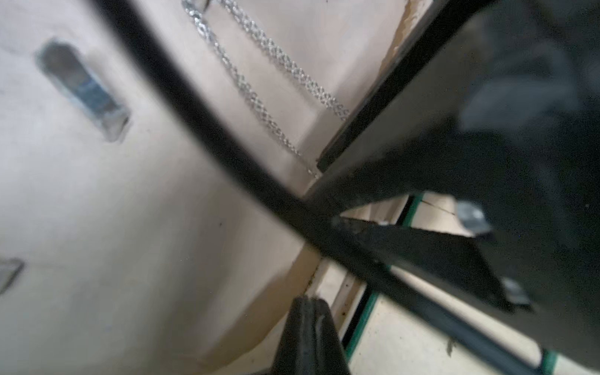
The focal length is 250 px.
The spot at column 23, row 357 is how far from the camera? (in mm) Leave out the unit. 68
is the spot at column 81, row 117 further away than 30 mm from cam yes
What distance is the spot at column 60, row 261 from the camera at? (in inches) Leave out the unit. 2.7
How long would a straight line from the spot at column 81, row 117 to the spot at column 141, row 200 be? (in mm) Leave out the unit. 25
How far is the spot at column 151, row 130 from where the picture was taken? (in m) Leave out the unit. 0.075
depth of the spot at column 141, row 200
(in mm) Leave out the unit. 77
